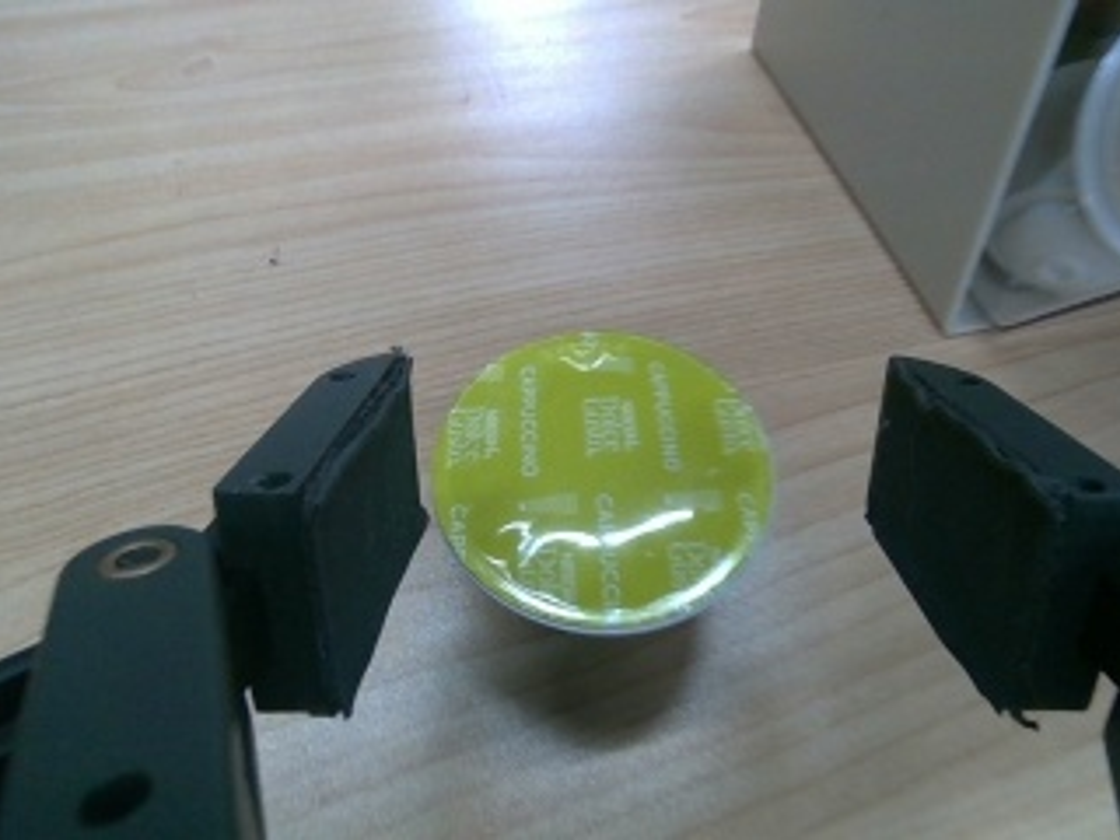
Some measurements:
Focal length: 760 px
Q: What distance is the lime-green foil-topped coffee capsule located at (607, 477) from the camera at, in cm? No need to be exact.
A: 12 cm
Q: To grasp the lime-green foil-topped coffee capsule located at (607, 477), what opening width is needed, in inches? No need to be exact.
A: 2 in
